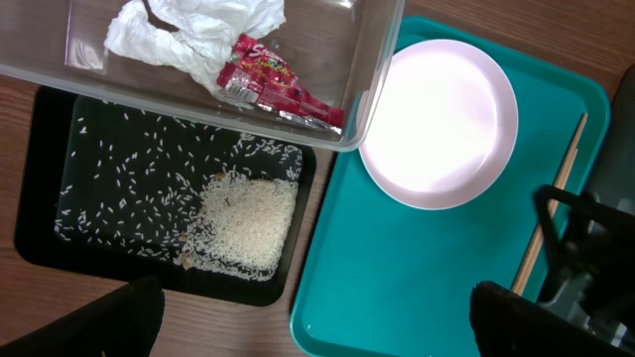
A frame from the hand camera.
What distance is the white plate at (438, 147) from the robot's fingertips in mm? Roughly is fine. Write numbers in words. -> three hundred twenty-two millimetres
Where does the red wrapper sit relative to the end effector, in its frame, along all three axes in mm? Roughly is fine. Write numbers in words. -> left fifty-nine millimetres; up twenty millimetres; forward two hundred sixty-four millimetres
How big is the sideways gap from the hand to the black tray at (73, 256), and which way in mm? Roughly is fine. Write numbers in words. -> left two hundred sixty-nine millimetres
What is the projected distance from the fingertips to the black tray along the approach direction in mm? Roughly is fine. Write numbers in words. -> two hundred six millimetres
